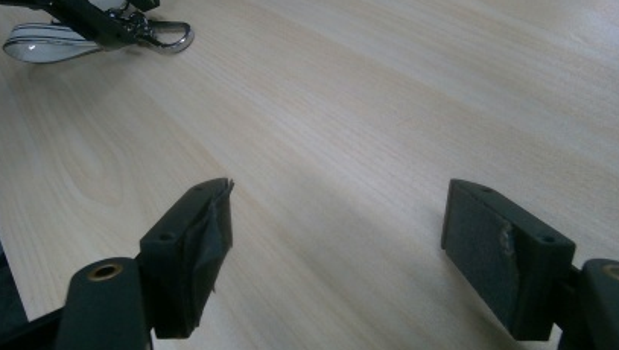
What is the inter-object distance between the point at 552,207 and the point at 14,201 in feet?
0.848

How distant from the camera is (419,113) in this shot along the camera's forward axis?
134mm

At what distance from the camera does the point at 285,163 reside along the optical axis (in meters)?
0.143

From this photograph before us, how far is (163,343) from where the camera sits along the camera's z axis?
0.110 meters

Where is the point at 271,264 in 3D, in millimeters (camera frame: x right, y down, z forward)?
(-15, 34, 127)

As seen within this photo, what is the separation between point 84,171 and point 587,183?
8.83 inches

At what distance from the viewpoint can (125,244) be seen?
0.494ft

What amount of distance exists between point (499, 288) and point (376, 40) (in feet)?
0.397

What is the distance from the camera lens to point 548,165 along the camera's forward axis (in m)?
0.112

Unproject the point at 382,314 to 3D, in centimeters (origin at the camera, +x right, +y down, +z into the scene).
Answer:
(2.4, 4.6, 10.9)

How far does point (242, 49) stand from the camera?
0.179m

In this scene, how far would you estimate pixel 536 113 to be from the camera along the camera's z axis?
120 mm

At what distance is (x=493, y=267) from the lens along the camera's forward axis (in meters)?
0.074

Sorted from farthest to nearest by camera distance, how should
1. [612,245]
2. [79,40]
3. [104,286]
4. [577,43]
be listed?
[79,40] > [577,43] > [612,245] > [104,286]

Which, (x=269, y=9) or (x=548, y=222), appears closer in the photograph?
(x=548, y=222)

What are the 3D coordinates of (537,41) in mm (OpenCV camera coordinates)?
(90, -53, 131)

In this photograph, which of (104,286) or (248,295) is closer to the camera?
(104,286)

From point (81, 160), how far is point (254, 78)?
4.27 inches

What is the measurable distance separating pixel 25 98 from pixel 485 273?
0.289 metres

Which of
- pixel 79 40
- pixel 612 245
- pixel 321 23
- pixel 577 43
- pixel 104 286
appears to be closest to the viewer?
pixel 104 286

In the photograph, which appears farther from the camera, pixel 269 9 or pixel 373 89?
pixel 269 9

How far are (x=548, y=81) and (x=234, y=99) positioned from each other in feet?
0.439

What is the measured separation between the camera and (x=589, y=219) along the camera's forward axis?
0.103 m
